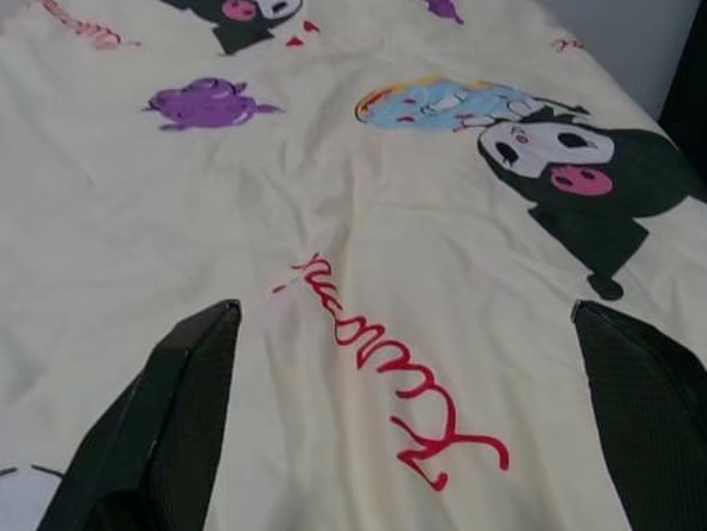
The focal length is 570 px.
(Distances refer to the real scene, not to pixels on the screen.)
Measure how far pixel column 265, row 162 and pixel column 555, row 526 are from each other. 27.1 cm.
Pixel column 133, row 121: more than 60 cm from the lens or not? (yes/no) No.
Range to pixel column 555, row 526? 19.8 cm.
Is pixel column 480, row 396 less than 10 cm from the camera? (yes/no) No.
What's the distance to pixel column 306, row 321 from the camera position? 26.2 cm.
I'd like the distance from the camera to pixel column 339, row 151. 39.4 cm.
